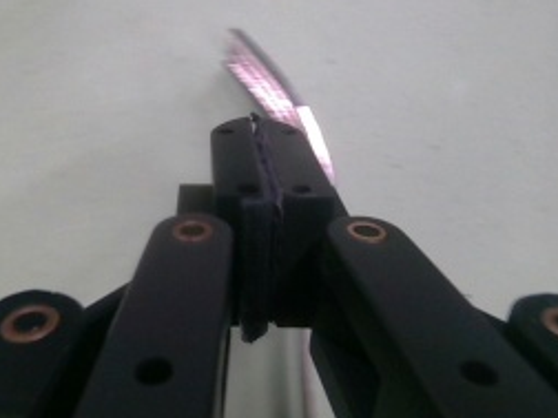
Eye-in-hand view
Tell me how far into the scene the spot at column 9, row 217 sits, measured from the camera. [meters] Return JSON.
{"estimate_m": 0.102}
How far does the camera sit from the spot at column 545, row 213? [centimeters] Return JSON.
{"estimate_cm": 15.7}
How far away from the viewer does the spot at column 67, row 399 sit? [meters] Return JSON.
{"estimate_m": 0.054}
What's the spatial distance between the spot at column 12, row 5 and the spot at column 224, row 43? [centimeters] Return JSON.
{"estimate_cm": 5.3}
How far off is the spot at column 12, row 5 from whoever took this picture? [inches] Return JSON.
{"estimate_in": 4.3}
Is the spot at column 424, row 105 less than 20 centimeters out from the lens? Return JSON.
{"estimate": true}
